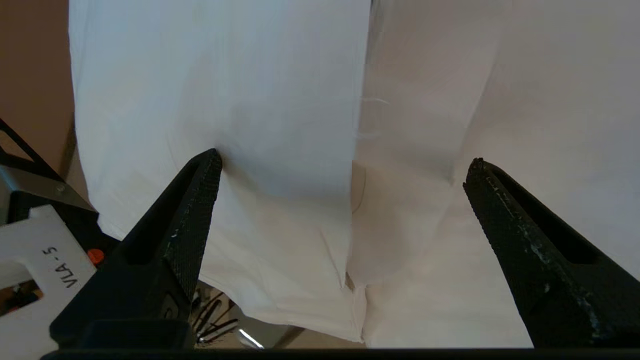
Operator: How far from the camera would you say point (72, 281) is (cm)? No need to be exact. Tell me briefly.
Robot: The z-distance from the camera to point (72, 281) is 40 cm.
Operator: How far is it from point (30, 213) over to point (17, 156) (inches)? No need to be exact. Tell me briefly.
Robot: Between point (30, 213) and point (17, 156), the distance is 4 in.
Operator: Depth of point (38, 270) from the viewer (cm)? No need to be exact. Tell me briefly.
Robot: The camera sees point (38, 270) at a depth of 39 cm.
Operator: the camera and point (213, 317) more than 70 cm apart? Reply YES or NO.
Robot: NO.
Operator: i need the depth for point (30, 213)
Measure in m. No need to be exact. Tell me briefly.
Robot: In this image, the depth of point (30, 213) is roughly 0.44 m.
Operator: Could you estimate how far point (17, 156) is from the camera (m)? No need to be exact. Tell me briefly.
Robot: In camera coordinates, point (17, 156) has a depth of 0.48 m.
